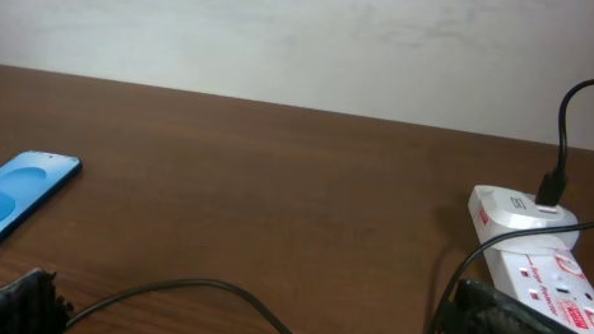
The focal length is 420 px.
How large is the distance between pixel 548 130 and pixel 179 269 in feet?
1.785

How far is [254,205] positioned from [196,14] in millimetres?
327

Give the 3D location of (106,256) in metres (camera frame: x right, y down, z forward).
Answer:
(-0.155, 0.073, 0.326)

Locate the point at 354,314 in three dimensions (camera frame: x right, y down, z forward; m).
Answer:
(0.041, 0.107, 0.313)

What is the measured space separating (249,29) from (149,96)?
182 millimetres

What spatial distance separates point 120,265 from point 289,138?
0.923ft

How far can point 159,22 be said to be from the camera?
0.591 meters

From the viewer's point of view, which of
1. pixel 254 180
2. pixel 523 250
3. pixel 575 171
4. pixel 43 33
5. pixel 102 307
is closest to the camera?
pixel 102 307

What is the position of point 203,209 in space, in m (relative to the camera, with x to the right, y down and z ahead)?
(-0.091, 0.041, 0.394)

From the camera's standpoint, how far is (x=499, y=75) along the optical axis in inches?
22.78

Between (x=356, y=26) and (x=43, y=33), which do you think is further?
(x=43, y=33)

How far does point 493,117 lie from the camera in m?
0.611

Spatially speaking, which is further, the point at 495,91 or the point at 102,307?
the point at 495,91

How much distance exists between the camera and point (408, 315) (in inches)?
12.59

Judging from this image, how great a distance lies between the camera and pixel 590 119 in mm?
596

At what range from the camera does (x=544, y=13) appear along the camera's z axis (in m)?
0.533

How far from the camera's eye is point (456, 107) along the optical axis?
1.998 feet

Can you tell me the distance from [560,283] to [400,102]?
1.109 ft

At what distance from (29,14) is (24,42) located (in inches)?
2.04

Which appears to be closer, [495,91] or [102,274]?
[102,274]

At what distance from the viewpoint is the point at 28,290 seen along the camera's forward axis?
0.080m

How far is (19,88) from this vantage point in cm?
58.1

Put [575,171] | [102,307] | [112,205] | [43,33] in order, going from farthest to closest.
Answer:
[43,33], [575,171], [112,205], [102,307]
